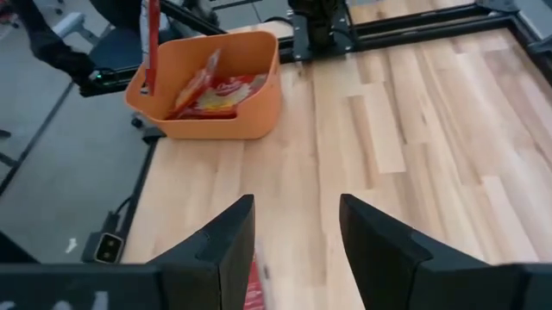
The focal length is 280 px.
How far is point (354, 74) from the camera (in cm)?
57.7
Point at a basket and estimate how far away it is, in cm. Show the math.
Position in the image: (250, 57)
Edge pixels: (199, 37), (207, 139)
Size in the image = √((207 - 199)² + (139 - 37)²) = 102 px
Real size ≈ 21.3 cm
Depth = focal length × real size / size in the image = 280 × 21.3 / 102 = 58.5 cm
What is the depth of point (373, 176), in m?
0.44
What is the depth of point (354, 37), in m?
0.60
